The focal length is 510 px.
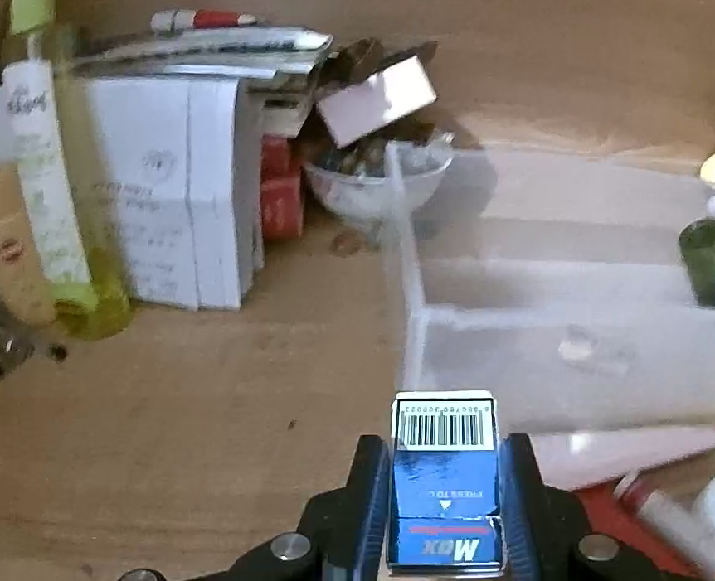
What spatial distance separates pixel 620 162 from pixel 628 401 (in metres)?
0.306

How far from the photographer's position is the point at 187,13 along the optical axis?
328 millimetres

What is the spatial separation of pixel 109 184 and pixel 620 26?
1.318ft

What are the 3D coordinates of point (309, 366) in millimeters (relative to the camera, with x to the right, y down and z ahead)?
(-25, 39, 260)

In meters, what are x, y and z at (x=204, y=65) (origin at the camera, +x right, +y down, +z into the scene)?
(-0.085, -0.118, 0.244)

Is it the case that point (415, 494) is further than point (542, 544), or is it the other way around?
point (415, 494)

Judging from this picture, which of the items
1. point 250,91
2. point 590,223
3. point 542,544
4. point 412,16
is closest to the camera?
point 542,544

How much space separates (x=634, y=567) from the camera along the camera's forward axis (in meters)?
0.060

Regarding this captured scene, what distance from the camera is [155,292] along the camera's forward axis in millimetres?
294

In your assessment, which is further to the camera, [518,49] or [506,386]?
[518,49]

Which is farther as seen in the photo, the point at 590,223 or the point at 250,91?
the point at 590,223

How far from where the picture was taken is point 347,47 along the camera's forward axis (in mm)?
347

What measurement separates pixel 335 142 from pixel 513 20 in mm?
180

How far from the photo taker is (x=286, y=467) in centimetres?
21.0

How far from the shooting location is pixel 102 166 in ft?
0.813

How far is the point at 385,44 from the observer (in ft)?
1.197

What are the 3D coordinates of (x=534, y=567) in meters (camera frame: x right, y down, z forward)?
(0.026, 0.043, 0.068)

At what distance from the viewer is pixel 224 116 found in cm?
23.0

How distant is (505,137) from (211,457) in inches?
13.54

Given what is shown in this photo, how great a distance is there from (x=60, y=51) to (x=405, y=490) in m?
0.238

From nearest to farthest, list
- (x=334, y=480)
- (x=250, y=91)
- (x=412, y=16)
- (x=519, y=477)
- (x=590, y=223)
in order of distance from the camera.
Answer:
(x=519, y=477)
(x=334, y=480)
(x=250, y=91)
(x=590, y=223)
(x=412, y=16)

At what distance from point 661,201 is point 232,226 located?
0.934 feet

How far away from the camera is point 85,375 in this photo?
25.1 cm
